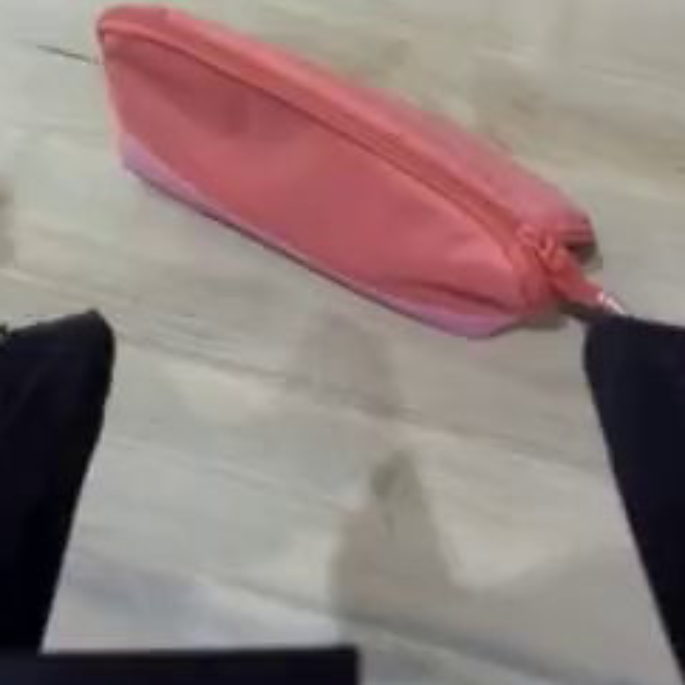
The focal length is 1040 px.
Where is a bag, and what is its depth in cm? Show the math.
Location: (290, 151)
Edge pixels: (103, 56), (604, 307)
Apparent span = √((604 - 103)² + (307 - 56)²) = 560 px
Real span ≈ 24.2 cm
Distance = focal length · real span / apparent span = 1040 · 24.2 / 560 = 44.9 cm
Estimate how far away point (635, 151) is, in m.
0.49
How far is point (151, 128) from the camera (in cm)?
46.9
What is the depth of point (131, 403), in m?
0.48
